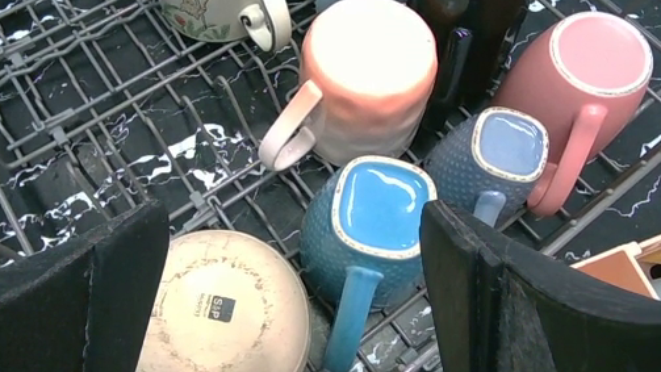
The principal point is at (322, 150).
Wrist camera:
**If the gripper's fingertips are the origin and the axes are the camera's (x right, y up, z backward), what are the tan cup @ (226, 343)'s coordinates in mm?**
(-34, -68, -78)

